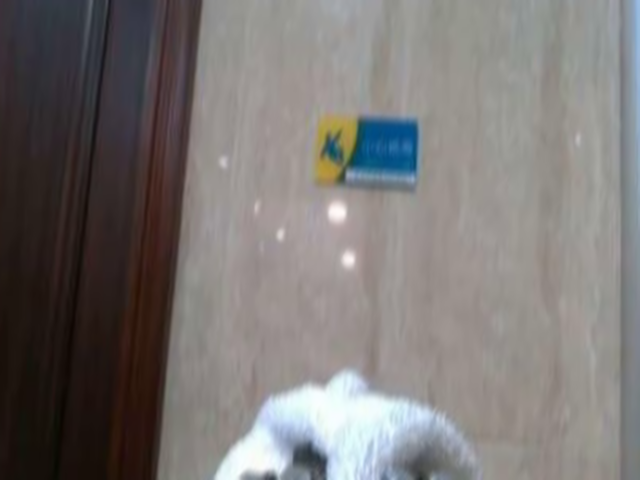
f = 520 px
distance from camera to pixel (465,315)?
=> 0.579 meters
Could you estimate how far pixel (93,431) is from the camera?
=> 0.693 meters
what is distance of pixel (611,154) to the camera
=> 0.597 meters
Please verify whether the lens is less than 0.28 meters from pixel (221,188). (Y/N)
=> N
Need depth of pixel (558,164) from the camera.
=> 0.602 meters
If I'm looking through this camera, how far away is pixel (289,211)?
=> 0.631 meters
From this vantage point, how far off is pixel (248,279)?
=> 0.620 meters
